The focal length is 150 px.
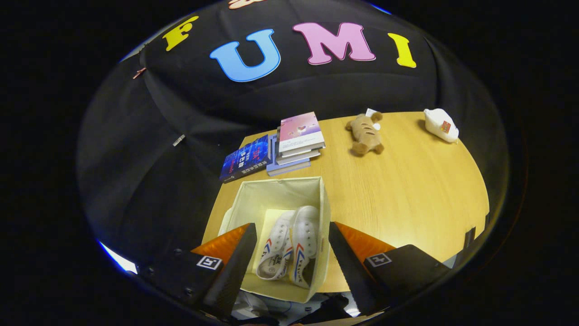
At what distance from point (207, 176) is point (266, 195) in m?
0.810

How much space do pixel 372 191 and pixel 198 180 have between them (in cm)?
102.6

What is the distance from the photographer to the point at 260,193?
38.0cm

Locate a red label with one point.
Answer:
(447, 128)

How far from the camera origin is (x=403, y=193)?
0.343 metres

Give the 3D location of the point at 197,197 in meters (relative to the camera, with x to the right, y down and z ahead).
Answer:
(-0.660, 0.223, 0.849)

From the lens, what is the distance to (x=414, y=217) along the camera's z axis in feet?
0.912

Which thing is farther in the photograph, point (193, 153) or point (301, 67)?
point (193, 153)

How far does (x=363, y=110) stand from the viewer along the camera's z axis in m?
0.694

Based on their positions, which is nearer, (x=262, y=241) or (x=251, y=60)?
(x=262, y=241)

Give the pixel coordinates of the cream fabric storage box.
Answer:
[322, 203]

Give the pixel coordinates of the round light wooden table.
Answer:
(421, 199)

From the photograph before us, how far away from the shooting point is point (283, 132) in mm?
578

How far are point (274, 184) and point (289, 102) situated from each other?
572 mm

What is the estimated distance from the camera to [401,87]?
54.2cm

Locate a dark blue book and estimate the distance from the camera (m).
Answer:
(246, 158), 0.600 m

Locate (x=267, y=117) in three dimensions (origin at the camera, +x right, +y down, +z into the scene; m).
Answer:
(-0.150, -0.331, 0.783)

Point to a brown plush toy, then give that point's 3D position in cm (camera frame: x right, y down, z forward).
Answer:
(366, 132), at (26.4, -15.2, 48.1)

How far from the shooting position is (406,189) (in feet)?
1.136

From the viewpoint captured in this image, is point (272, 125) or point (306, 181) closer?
point (306, 181)

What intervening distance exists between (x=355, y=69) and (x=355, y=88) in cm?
12.2

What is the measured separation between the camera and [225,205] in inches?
21.43
